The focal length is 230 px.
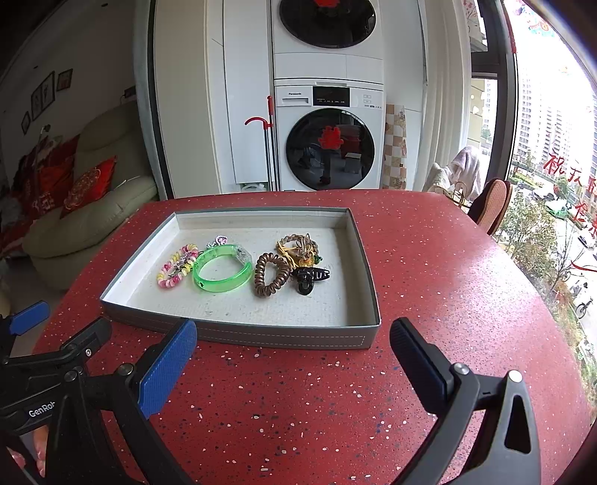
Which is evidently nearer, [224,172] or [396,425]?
[396,425]

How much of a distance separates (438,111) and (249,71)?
100.1 centimetres

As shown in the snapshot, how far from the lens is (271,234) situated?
0.337 metres

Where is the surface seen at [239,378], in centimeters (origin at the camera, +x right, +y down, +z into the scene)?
(-4.4, 10.3, 16.8)

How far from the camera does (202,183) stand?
3.249 feet

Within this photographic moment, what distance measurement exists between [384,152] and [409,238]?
1110 millimetres

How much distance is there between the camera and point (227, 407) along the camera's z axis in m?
0.146

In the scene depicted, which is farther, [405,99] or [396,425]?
[405,99]

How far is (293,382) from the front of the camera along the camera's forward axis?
16.5 cm

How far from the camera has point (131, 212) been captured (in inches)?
31.09

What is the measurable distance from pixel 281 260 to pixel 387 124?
1255 mm

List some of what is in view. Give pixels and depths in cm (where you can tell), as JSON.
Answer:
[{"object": "grey tray", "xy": [261, 337], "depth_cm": 18.1}, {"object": "pink-and-yellow bead bracelet", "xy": [177, 266]}, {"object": "green bangle", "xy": [221, 273]}, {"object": "black clip", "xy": [311, 278], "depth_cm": 23.4}, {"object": "brown coil hair tie", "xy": [272, 279]}, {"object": "chair", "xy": [492, 205]}]

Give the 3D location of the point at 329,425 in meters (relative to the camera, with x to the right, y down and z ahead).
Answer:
(0.028, 0.126, 0.133)

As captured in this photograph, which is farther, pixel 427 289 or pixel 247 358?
pixel 427 289

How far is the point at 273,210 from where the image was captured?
340 mm

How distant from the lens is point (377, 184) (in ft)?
4.166

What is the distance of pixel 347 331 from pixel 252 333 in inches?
3.02

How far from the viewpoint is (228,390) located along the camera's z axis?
6.27 inches
